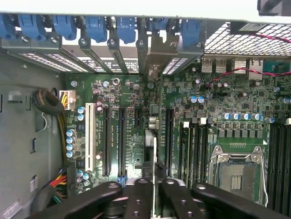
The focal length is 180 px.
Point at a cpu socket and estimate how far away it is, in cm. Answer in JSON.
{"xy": [236, 175], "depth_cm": 24.2}
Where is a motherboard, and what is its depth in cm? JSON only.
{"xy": [132, 118], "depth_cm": 23.7}
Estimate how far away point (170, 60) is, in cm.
14.5
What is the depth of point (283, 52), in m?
0.187
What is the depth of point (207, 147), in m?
0.240
